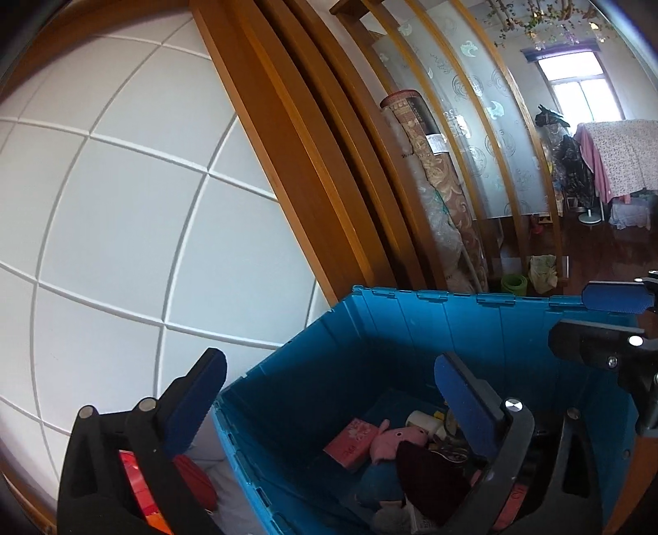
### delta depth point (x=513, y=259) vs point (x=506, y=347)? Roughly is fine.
Seen from the camera, point (x=513, y=259) lies further off than point (x=506, y=347) by about 85 centimetres.

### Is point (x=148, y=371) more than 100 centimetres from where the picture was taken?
no

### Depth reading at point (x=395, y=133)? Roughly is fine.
Point (x=395, y=133) appears at a camera distance of 88 centimetres.

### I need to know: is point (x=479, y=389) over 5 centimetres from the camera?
yes

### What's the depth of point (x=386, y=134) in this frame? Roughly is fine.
Point (x=386, y=134) is at a depth of 79 centimetres.

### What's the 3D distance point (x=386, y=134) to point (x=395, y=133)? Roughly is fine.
From point (x=386, y=134) to point (x=395, y=133) it is 13 centimetres.

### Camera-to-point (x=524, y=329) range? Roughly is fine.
The camera depth at point (x=524, y=329) is 28 centimetres.

